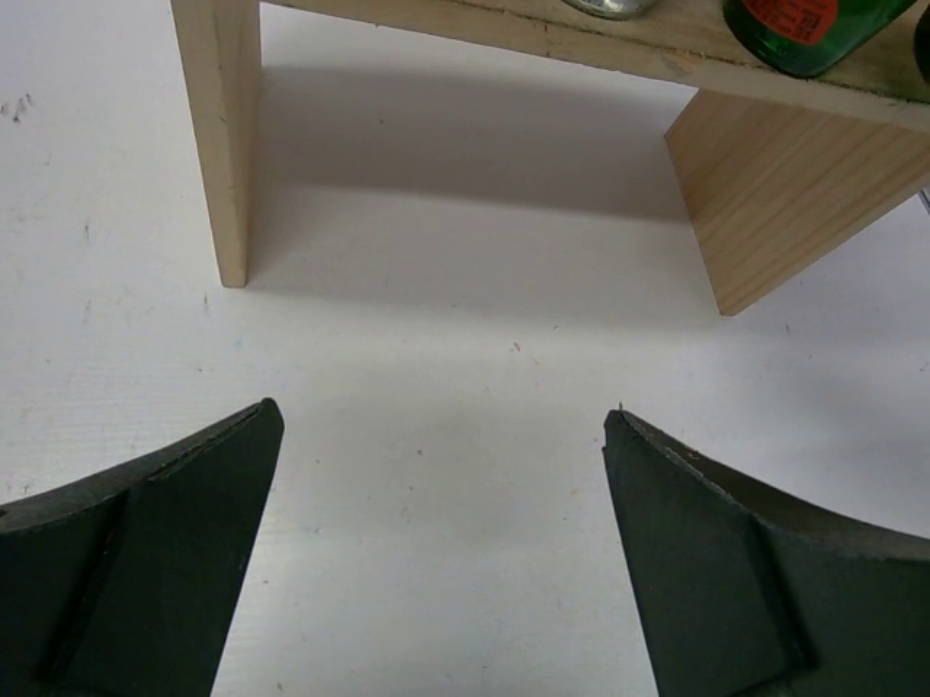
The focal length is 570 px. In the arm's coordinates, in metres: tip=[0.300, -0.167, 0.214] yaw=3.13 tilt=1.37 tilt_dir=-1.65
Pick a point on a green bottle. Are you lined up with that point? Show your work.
Green bottle: at (799, 37)
Spot straight below the gripper: (346, 540)
Error right in the picture ≈ 0.138 m
Error up in the picture ≈ 0.171 m
Picture right, in the arm's axes = (cos(yaw), sin(yaw)) = (cos(3.13), sin(3.13)) = (-1.000, 0.012)
Picture up, in the arm's axes = (-sin(yaw), cos(yaw)) = (-0.012, -1.000)
Move = error right × picture right + error up × picture up = 0.138 × (-1.000, 0.012) + 0.171 × (-0.012, -1.000) = (-0.140, -0.169) m
New position = tip + move = (0.300, -0.167) + (-0.140, -0.169) = (0.160, -0.336) m
Distance to move = √((-0.140)² + (-0.169)²) = 0.219 m
Lined up (within 0.02 m)? 0.219 ≥ 0.02, so no
